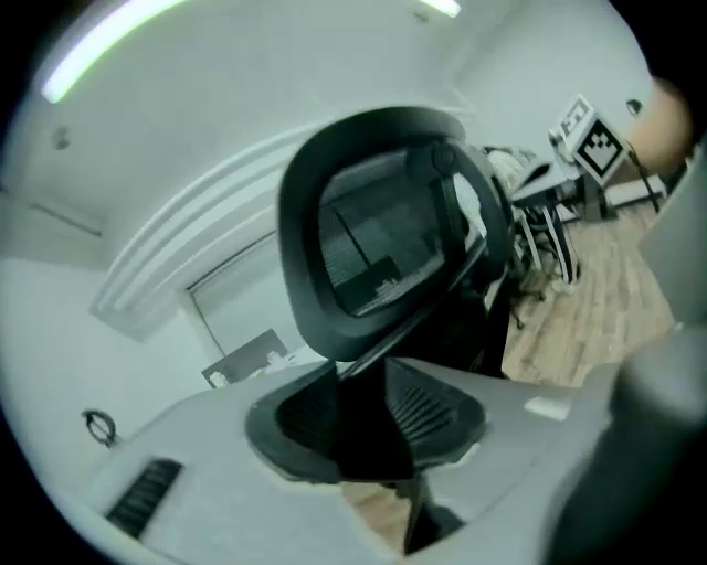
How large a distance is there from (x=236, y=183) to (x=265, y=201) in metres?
0.34

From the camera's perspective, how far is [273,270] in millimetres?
1459

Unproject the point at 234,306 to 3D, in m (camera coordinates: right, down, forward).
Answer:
(-1.138, 0.239, 1.358)

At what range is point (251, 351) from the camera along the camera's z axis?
108.0 centimetres

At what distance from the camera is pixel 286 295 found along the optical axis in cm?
147.5

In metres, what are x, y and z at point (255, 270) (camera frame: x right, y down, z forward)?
(-0.936, -0.093, 1.421)

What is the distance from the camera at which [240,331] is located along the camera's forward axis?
1354 millimetres

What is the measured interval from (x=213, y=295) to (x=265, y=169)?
4.029 feet

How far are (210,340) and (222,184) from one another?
53.56 inches

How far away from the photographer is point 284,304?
4.805ft

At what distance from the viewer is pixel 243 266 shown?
4.574 ft

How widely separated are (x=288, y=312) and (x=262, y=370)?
1.823 feet

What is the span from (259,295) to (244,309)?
0.20 metres

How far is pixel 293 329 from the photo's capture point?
1.47 m

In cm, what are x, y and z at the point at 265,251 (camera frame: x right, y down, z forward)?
(-85.1, -28.2, 144.9)

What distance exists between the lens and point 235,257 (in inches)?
53.77

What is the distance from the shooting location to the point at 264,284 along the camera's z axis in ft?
4.71
